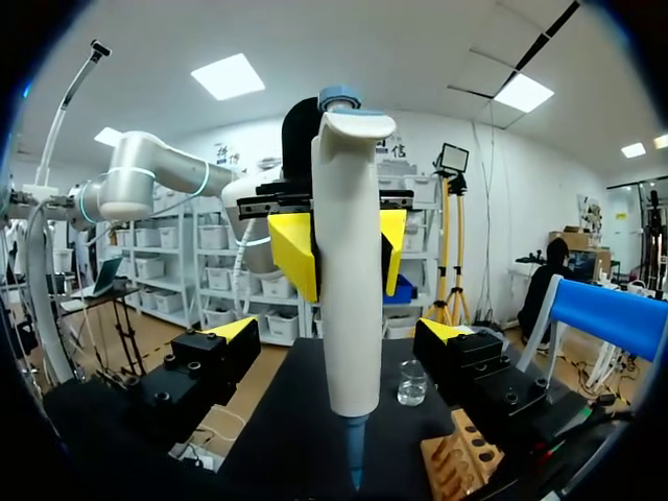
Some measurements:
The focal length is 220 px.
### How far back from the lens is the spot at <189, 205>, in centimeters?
It's roughly 206.2 centimeters from the lens.

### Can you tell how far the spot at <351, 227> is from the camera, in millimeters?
Maybe 74 millimeters.

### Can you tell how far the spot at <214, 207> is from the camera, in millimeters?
Somewhere near 1925 millimeters.

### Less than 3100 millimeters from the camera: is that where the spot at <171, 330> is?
yes

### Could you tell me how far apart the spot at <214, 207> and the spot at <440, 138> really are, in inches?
approx 103.6 inches

